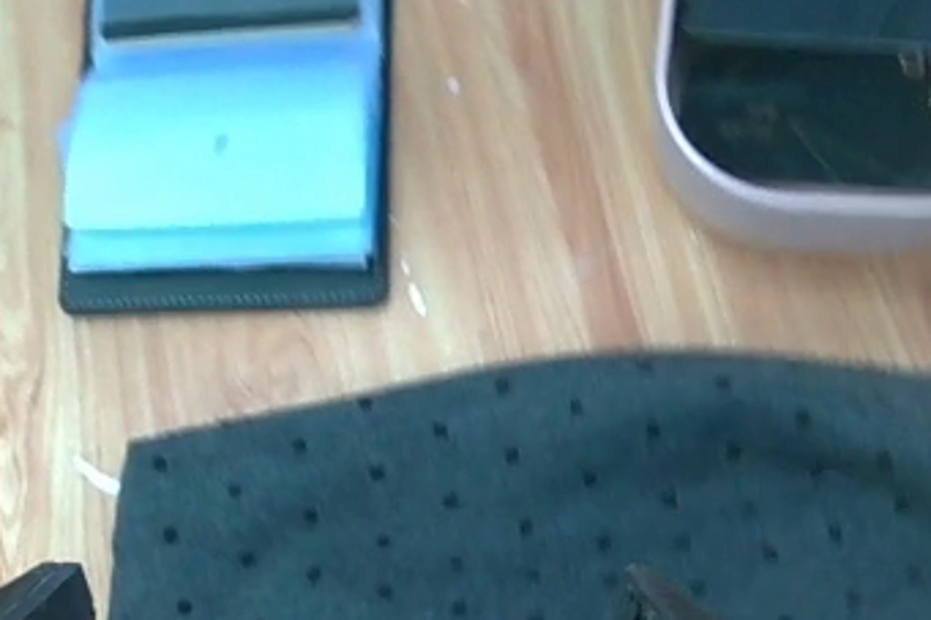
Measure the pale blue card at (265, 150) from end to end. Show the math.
Actual size ≈ 9.8 cm
Opposite edges: (65, 154), (379, 148)
Apparent size = √((379 − 65)² + (154 − 148)²) = 314 px
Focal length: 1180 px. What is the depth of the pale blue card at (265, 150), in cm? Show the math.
Distance = focal length × actual size ÷ apparent size = 1180 × 9.8 ÷ 314 = 36.8 cm
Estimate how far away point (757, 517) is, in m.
0.31
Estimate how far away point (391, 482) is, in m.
0.34
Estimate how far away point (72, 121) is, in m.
0.37
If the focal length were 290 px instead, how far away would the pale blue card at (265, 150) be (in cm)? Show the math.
Distance = focal length × actual size ÷ apparent size = 290 × 9.8 ÷ 314 = 9.1 cm
